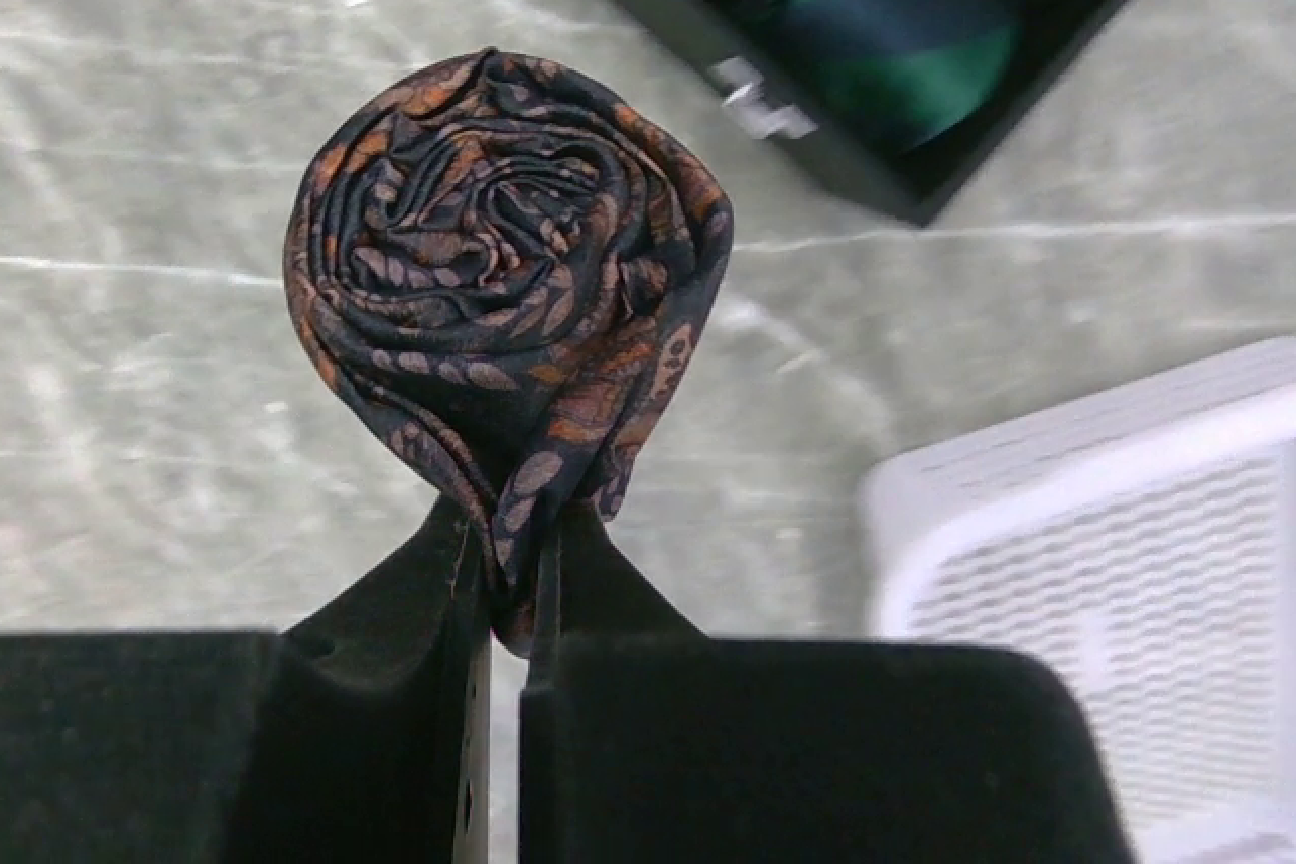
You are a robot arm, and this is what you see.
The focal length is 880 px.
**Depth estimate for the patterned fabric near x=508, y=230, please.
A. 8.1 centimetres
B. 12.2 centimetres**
B.

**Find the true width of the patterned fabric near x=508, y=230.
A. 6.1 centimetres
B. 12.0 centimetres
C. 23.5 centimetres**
A.

